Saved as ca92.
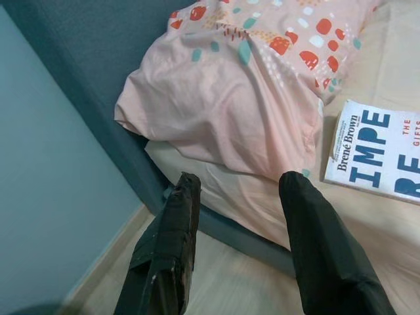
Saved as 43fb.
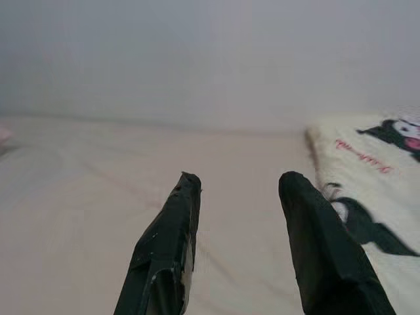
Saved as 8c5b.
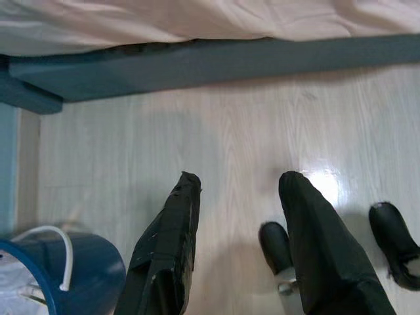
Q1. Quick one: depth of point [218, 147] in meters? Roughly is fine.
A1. 0.67 metres

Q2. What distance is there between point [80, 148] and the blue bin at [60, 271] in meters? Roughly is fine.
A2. 0.36 metres

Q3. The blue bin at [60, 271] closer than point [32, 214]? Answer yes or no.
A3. yes

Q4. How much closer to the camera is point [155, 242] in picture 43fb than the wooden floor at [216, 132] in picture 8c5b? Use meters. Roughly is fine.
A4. 0.61 metres

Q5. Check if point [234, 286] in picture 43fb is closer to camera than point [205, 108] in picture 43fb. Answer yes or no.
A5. yes

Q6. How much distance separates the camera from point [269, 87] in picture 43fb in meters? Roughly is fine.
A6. 0.82 metres

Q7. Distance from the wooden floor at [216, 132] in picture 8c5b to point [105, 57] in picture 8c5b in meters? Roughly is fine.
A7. 0.30 metres

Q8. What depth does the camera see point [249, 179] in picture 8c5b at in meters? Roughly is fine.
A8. 0.65 metres

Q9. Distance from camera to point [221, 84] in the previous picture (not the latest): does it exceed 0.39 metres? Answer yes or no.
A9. yes

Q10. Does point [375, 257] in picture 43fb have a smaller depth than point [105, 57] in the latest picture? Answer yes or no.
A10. yes

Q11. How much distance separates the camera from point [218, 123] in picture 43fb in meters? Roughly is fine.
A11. 0.89 metres

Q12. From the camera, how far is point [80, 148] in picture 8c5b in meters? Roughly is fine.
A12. 0.72 metres

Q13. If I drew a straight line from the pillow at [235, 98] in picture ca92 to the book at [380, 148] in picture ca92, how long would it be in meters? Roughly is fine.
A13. 0.23 metres

